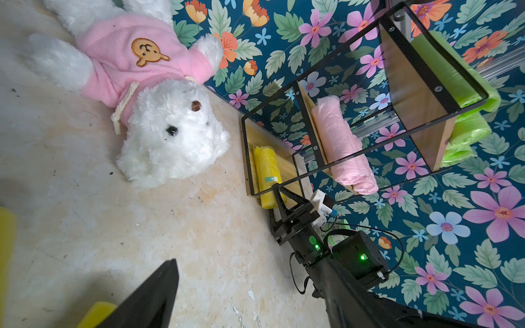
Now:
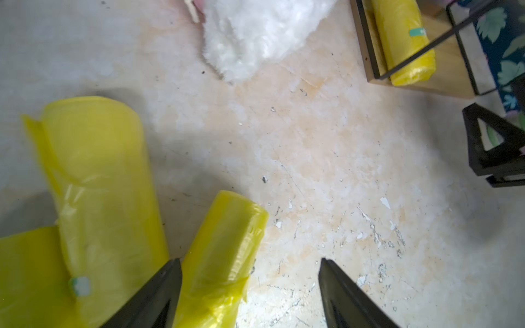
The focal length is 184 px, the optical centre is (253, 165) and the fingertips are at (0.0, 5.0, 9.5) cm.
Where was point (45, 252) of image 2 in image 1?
out of view
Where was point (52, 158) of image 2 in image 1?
out of view
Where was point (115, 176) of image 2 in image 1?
out of view
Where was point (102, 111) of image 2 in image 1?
out of view
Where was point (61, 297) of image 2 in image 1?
out of view
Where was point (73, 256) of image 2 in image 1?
out of view
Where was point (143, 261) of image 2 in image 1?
out of view
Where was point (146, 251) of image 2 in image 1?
out of view
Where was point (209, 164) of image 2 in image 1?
[91, 268]
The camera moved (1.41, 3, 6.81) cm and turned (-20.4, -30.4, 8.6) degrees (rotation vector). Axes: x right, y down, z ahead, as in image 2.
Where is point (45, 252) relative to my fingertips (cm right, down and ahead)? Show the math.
In image 1: out of view, so can't triangulate
Estimated depth ≈ 10.8 cm
Right of the camera ≈ -12.3 cm
Down from the camera ≈ 4.8 cm
From the fingertips = (right, down, depth) - fingertips = (-12.3, 4.8, 10.8) - (0.0, 5.0, 9.5) = (-12.3, -0.2, 1.3) cm
Between the fingers? no
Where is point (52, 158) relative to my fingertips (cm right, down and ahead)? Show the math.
In image 1: out of view, so can't triangulate
Estimated depth ≈ 10.8 cm
Right of the camera = (x - centre x) · depth / focal length = (52 - 253) · 10.8 / 184 = -11.8 cm
Down from the camera = (y - centre y) · depth / focal length = (158 - 165) · 10.8 / 184 = -0.4 cm
From the fingertips = (right, down, depth) - fingertips = (-11.8, -0.4, 10.8) - (0.0, 5.0, 9.5) = (-11.8, -5.4, 1.3) cm
Between the fingers? no
